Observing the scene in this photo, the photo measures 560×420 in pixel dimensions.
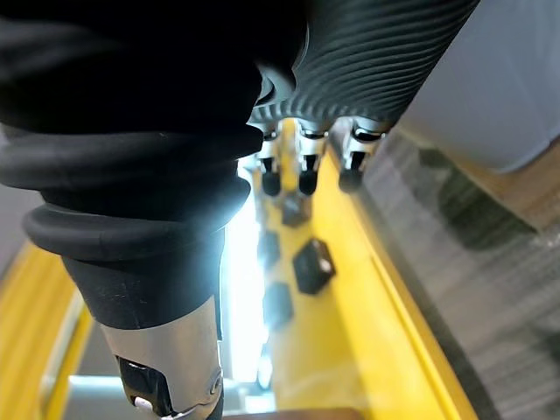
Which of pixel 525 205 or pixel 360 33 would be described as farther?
pixel 525 205

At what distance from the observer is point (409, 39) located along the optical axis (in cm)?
6.4

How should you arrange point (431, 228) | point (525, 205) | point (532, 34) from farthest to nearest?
point (431, 228)
point (525, 205)
point (532, 34)

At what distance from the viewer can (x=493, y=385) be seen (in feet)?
1.533

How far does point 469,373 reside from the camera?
1.646 ft

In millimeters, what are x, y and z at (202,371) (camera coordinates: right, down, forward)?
(-22, 48, 83)

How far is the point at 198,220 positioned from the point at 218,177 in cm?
1.1

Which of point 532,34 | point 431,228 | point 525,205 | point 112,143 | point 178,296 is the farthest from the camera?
point 431,228

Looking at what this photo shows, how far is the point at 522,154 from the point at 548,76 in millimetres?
97

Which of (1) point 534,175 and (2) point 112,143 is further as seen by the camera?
(1) point 534,175

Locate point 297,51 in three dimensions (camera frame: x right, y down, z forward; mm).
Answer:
(5, -38, 59)

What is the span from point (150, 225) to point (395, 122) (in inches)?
3.76

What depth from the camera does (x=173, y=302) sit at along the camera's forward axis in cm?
6.8

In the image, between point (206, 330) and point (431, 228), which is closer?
point (206, 330)

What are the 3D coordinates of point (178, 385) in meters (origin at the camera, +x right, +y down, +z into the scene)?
(-0.028, 0.049, 0.078)

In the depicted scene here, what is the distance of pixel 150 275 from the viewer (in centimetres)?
6.2

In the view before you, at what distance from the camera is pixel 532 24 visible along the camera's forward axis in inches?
9.51

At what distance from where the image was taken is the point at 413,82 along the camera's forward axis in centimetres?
8.0

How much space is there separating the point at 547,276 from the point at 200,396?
61.0cm

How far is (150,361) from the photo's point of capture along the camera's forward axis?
2.84 inches

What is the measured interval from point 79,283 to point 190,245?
0.092ft

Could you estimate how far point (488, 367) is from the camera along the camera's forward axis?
18.87 inches

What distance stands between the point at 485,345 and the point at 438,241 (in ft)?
0.733
